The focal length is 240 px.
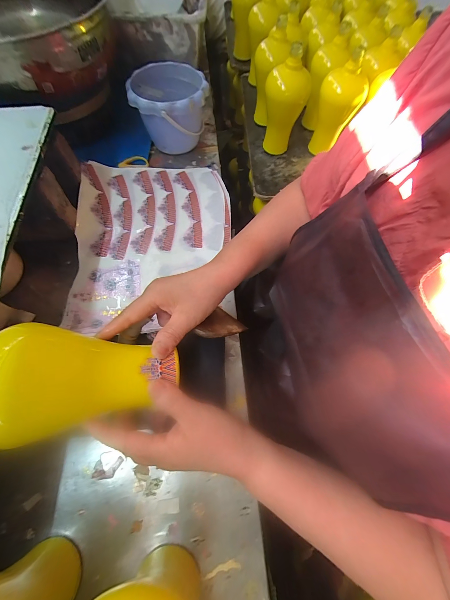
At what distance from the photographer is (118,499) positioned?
29.1 centimetres

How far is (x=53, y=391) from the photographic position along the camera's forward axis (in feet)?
0.666

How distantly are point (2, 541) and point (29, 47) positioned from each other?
0.673m

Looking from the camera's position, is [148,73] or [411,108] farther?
[148,73]

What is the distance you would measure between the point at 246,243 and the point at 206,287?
0.083 meters

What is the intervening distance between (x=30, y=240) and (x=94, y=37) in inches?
14.47

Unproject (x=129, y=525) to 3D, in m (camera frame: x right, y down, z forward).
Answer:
(-0.113, 0.268, 0.281)

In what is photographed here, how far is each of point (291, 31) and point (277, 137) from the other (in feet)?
0.691

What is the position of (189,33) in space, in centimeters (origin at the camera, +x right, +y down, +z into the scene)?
(-8.5, -63.6, 56.5)

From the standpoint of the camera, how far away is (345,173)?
0.739 feet

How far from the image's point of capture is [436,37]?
0.159m

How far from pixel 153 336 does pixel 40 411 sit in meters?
0.124

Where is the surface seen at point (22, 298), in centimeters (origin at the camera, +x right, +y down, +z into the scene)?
(-33.0, -0.2, 38.6)

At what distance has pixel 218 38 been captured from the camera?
1.886 meters

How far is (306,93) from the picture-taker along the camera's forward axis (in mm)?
537

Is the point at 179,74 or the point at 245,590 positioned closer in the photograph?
the point at 245,590

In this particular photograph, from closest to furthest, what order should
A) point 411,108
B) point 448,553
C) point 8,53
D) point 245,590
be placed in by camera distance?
1. point 411,108
2. point 448,553
3. point 245,590
4. point 8,53

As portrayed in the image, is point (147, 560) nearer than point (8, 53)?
Yes

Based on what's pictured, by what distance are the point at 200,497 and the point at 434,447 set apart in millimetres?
262

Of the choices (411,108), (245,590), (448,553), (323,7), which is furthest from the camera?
(323,7)

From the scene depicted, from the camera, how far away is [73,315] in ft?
1.239

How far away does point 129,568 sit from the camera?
0.864 feet

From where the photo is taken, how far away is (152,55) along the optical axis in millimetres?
655
